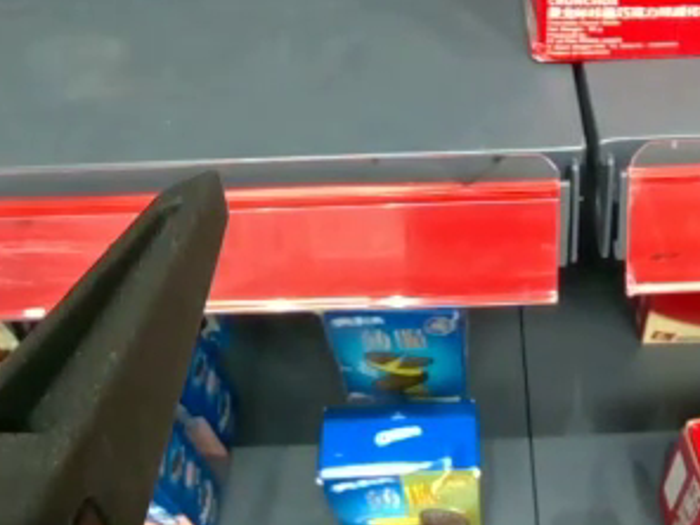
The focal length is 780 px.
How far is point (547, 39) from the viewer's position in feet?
0.718

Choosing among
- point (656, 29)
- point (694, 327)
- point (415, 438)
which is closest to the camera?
point (656, 29)

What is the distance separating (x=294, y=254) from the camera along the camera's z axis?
226 mm

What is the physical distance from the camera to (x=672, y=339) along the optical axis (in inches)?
22.37

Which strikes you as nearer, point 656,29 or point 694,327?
point 656,29

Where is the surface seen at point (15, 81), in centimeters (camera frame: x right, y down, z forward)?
(-10.2, -5.7, 25.5)

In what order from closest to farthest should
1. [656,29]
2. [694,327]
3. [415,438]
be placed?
[656,29]
[415,438]
[694,327]

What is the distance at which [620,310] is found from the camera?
1.943ft

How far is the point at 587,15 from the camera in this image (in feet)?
0.690

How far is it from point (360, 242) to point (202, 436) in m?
0.352

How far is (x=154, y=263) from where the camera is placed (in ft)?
0.341

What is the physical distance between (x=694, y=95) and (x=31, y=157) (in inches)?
7.48

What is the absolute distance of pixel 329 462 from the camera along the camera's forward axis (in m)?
0.448

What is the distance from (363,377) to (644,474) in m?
0.209

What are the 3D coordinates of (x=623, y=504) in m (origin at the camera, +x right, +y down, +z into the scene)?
(0.185, 0.165, 0.510)

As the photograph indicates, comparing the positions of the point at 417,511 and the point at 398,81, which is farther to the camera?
the point at 417,511

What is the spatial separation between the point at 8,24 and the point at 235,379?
14.81 inches

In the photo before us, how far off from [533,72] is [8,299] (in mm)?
171

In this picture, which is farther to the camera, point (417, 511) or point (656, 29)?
point (417, 511)

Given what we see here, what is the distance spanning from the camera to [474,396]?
1.887ft

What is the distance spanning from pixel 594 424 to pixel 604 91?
15.11 inches

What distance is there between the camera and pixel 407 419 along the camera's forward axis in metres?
0.452

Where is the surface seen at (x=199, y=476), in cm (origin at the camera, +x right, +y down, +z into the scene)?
(-9.4, 13.8, 52.7)
